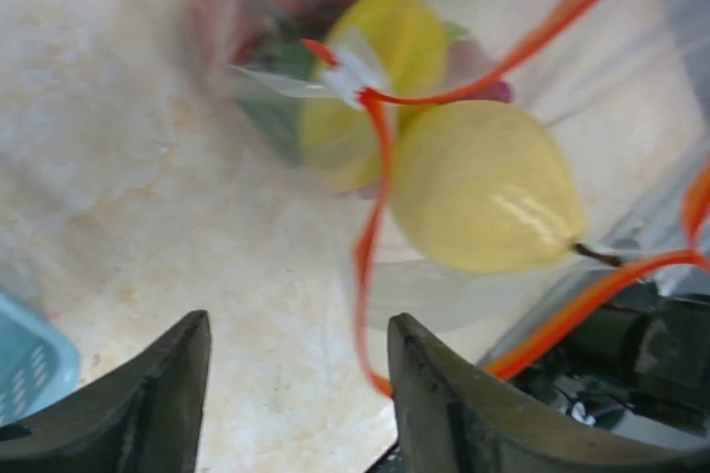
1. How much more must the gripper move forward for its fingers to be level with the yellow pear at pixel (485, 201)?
0.070 m
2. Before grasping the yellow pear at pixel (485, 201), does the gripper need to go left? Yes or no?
No
